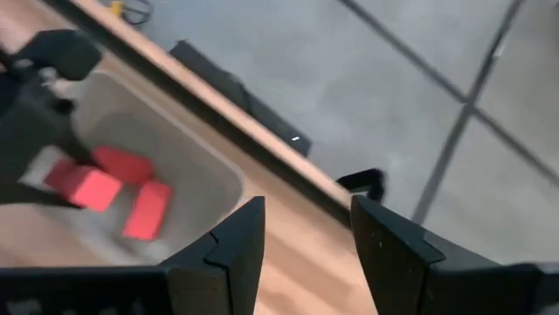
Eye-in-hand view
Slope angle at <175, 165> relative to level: 3°
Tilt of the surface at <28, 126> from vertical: 25°
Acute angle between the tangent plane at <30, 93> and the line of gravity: 22°
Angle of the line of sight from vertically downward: 20°
